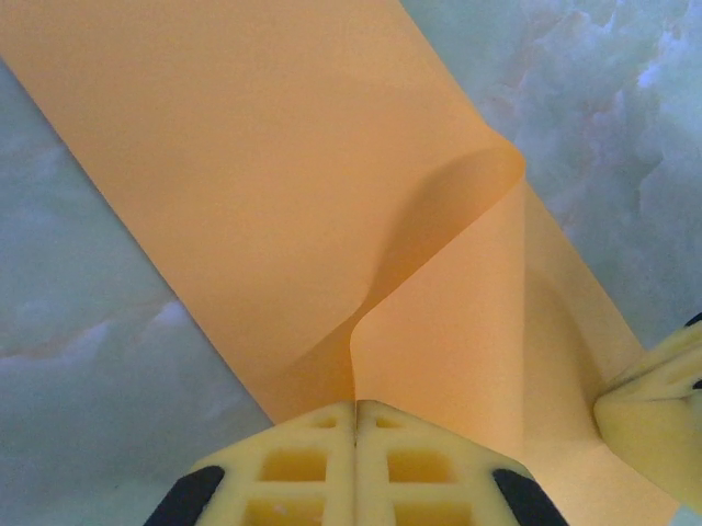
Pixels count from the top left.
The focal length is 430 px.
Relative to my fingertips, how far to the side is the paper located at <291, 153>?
Left by 0.017 m.
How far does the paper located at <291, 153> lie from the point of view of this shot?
0.109 m.
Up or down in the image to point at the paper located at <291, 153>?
Up.
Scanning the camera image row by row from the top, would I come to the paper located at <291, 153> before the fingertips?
Yes.
